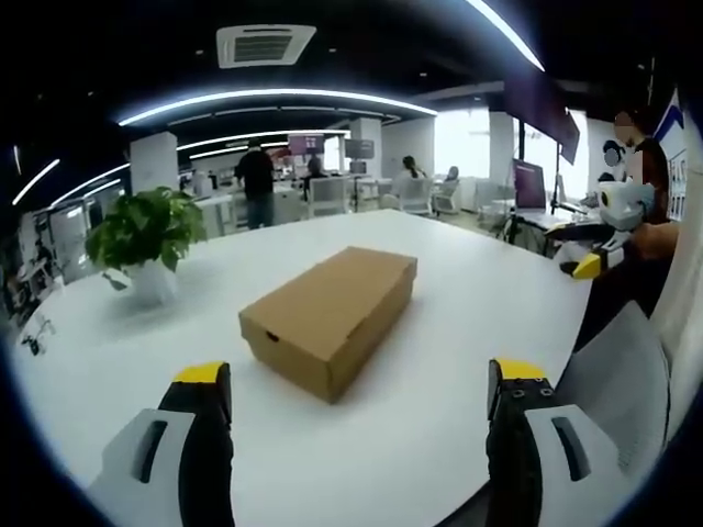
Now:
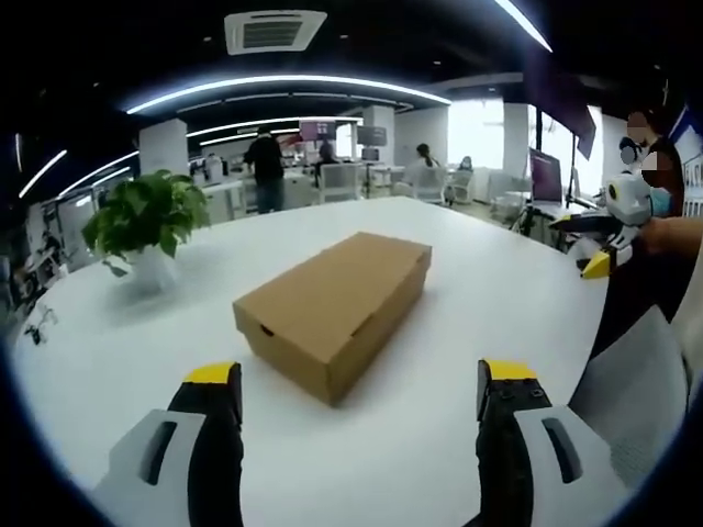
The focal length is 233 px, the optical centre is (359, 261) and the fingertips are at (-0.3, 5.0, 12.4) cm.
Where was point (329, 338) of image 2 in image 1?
[327, 341]
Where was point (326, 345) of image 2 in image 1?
[325, 347]
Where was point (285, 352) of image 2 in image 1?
[285, 356]
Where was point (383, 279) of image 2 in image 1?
[372, 289]
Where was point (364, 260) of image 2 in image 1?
[354, 273]
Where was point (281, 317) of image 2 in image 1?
[284, 324]
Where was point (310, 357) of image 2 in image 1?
[311, 356]
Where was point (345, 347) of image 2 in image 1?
[342, 348]
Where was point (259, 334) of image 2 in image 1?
[264, 340]
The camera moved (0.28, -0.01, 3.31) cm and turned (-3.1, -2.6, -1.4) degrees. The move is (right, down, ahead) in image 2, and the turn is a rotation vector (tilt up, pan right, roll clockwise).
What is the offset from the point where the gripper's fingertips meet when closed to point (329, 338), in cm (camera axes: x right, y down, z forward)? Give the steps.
Match in image 1: (327, 341)
Lens distortion: too large to triangulate
Depth ≈ 20.9 cm
Right of the camera ≈ -2.9 cm
Down from the camera ≈ 7.2 cm
From the fingertips = (right, down, depth) - fingertips = (-2.9, 7.2, 20.9) - (-0.3, 5.0, 12.4) = (-2.6, 2.2, 8.5) cm
Between the fingers? no
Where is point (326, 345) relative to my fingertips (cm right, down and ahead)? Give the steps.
Match in image 1: (325, 347)
Lens distortion: too large to triangulate
Depth ≈ 20.0 cm
Right of the camera ≈ -3.0 cm
Down from the camera ≈ 7.6 cm
From the fingertips = (right, down, depth) - fingertips = (-3.0, 7.6, 20.0) - (-0.3, 5.0, 12.4) = (-2.7, 2.6, 7.6) cm
Between the fingers? no
